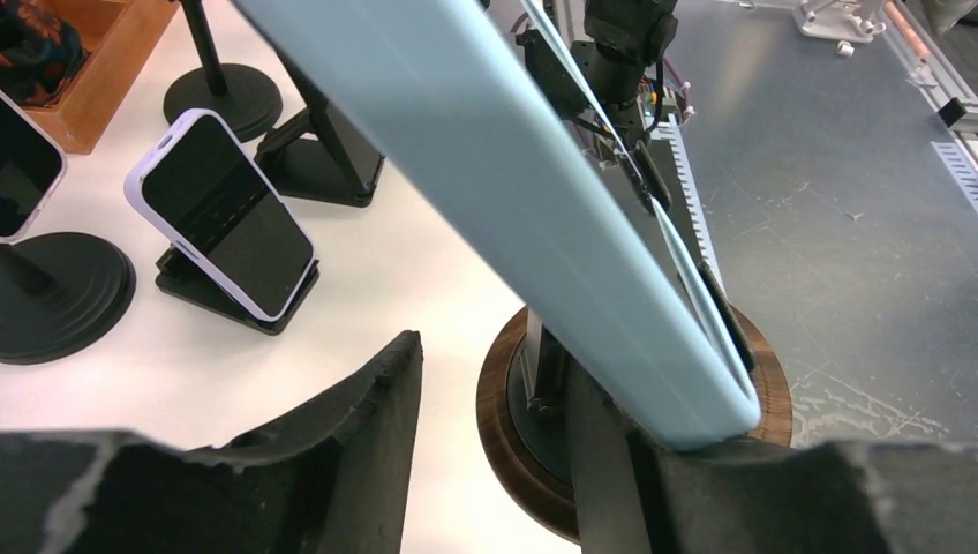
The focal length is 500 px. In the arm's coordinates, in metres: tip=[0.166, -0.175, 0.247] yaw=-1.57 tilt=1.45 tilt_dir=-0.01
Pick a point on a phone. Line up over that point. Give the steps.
Phone: at (202, 193)
Spot straight below the gripper: (472, 486)
Offset right in the picture ≈ -0.171 m
Offset up in the picture ≈ 0.143 m
Picture right, in the arm's axes = (cos(yaw), sin(yaw)) = (cos(-1.57), sin(-1.57)) = (0.001, -1.000)
Picture up, in the arm's axes = (-sin(yaw), cos(yaw)) = (1.000, 0.001)
Move = offset right × picture right + offset up × picture up = -0.171 × (0.001, -1.000) + 0.143 × (1.000, 0.001) = (0.143, 0.171) m
Goal = tip + move = (0.166, -0.175) + (0.143, 0.171) = (0.309, -0.004) m
Distance to move = √(0.143² + 0.171²) = 0.223 m
Lined up before the move (within 0.02 m)? 0.223 ≥ 0.02, so no
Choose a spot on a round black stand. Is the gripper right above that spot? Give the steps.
Round black stand: at (66, 271)
Spot straight below the gripper: (472, 486)
Offset right in the picture ≈ -0.322 m
Offset up in the picture ≈ 0.150 m
Picture right, in the arm's axes = (cos(yaw), sin(yaw)) = (cos(-1.57), sin(-1.57)) = (0.001, -1.000)
Picture up, in the arm's axes = (-sin(yaw), cos(yaw)) = (1.000, 0.001)
Move = offset right × picture right + offset up × picture up = -0.322 × (0.001, -1.000) + 0.150 × (1.000, 0.001) = (0.150, 0.322) m
Goal = tip + move = (0.166, -0.175) + (0.150, 0.322) = (0.316, 0.147) m
Distance to move = √(0.150² + 0.322²) = 0.355 m
Lined up (within 0.02 m)? 0.355 ≥ 0.02, so no
